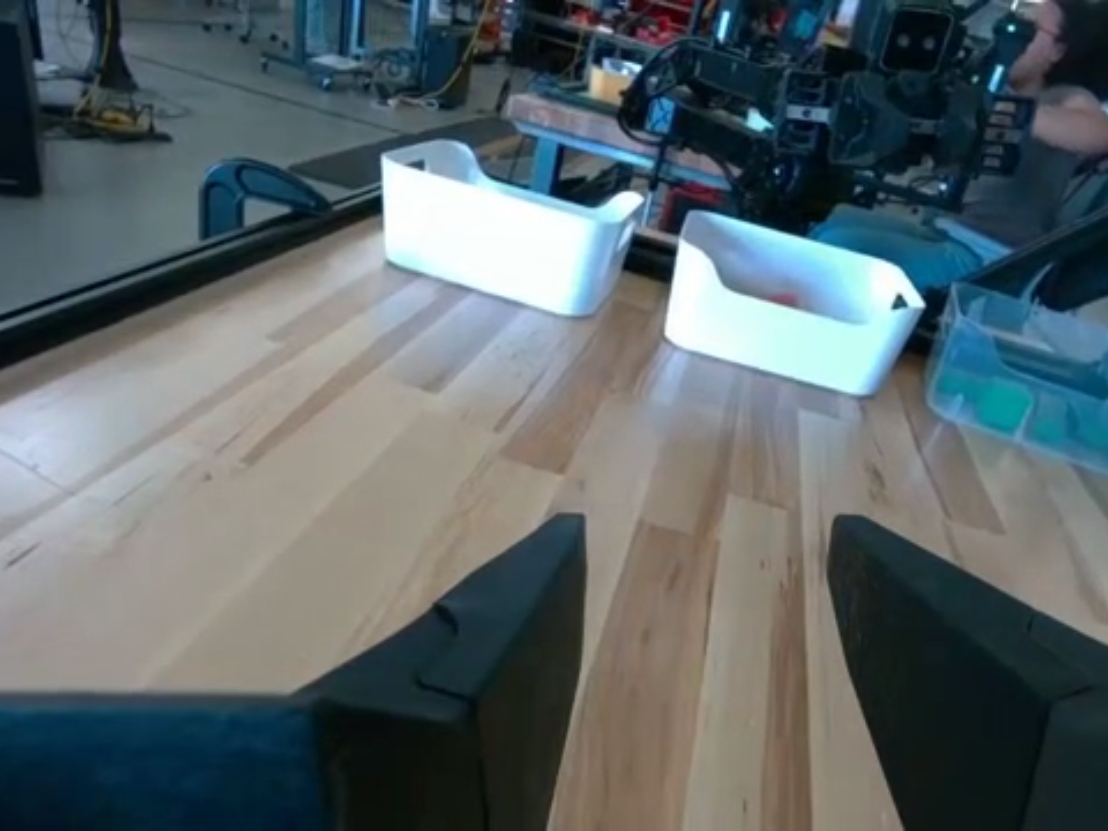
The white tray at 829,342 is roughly eighteen centimetres across.
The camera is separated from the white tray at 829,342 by fifty-six centimetres.
